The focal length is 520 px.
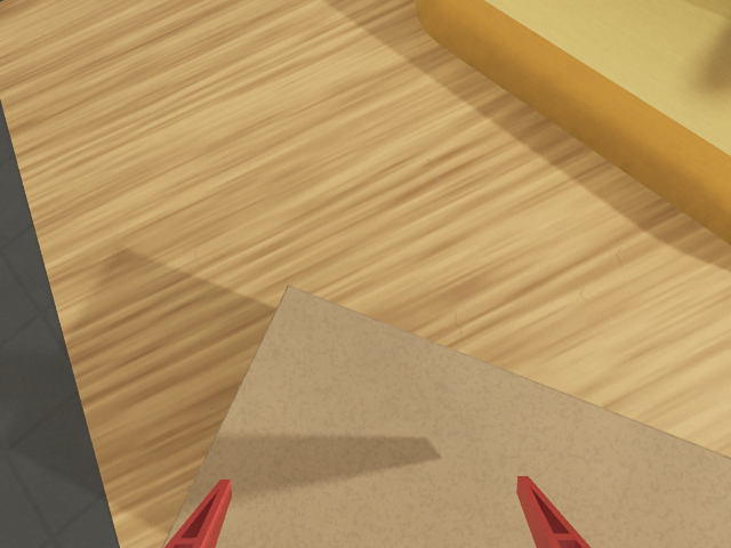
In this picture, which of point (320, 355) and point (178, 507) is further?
point (178, 507)

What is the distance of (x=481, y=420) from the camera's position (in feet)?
0.53

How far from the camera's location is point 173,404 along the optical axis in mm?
243

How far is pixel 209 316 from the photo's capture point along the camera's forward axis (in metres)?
0.26

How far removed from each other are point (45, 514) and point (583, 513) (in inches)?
8.88

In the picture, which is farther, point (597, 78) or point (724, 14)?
point (724, 14)

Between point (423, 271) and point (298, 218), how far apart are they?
0.07m

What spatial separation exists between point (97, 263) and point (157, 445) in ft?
0.33

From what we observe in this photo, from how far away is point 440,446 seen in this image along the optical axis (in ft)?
0.53

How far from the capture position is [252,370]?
176 millimetres

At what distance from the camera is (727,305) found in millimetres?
230

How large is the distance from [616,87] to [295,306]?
0.16 meters

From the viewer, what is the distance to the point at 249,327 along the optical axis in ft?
0.82

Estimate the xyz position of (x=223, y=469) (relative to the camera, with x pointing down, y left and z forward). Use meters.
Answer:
(0.062, 0.045, 0.166)

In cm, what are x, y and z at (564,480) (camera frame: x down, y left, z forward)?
(6.1, -5.9, 15.5)

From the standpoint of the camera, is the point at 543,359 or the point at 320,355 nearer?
the point at 320,355

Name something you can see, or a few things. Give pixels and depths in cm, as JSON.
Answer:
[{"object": "box", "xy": [435, 450], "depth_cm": 16.1}]

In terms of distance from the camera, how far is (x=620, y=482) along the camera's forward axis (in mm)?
153
